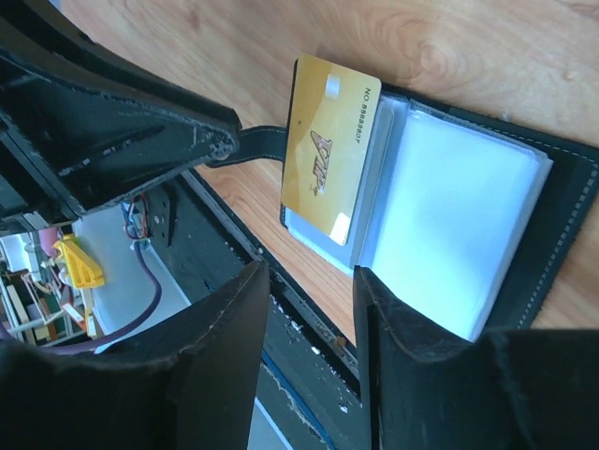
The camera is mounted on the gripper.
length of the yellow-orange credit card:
0.08 m
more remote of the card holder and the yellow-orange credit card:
The yellow-orange credit card
